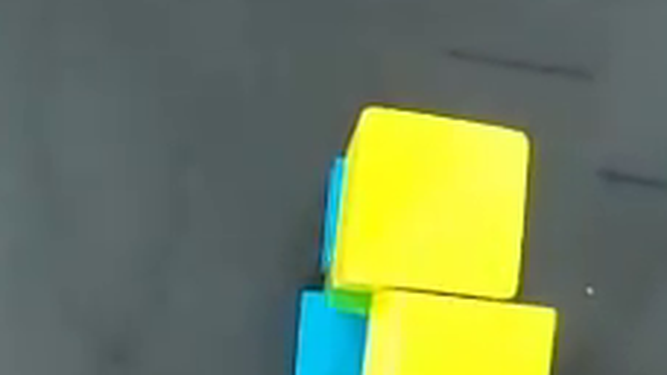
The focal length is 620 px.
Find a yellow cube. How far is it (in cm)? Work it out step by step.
Location: (434, 197)
Endpoints: (339, 196), (526, 214)
Span in pixels = √((526 − 339)² + (214 − 196)²) = 188 px
True span ≈ 3.2 cm
Distance from the camera = focal length × true span / span in pixels = 620 × 3.2 / 188 = 10.6 cm
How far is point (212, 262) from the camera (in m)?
0.18
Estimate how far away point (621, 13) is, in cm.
21.1
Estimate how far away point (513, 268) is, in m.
0.10
